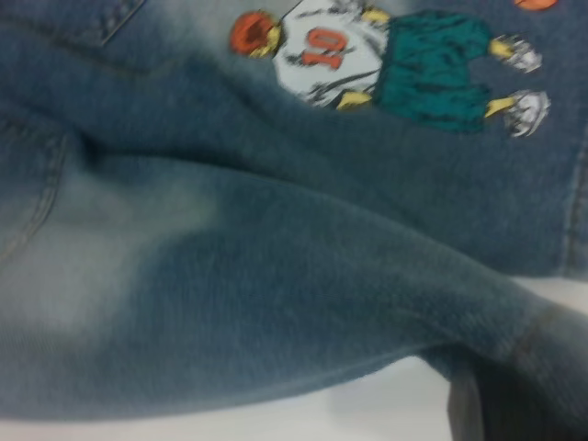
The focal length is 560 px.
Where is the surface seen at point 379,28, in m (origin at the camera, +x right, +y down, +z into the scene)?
(0.051, -0.111, 0.317)

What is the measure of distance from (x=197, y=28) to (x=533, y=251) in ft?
0.742

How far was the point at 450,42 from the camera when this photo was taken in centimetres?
31.1

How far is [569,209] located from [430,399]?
12.1cm

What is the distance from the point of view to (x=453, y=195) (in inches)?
11.84

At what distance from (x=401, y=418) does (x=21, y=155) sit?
24.9cm

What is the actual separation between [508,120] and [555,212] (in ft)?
0.179

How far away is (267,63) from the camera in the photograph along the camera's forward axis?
32.3 cm

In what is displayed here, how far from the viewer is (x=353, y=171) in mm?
313

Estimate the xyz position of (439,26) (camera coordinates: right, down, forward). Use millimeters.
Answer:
(84, -111, 313)

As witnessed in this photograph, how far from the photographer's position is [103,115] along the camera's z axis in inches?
13.08

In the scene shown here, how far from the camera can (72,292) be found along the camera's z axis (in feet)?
0.904

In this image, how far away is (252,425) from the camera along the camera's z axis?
29.7 centimetres

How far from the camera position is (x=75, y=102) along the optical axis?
0.336 meters

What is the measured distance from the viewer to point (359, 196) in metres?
0.303

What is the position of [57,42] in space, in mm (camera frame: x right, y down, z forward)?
(-142, -113, 347)

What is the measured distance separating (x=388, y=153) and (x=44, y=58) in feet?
0.709

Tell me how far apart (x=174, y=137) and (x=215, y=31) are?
2.68 inches
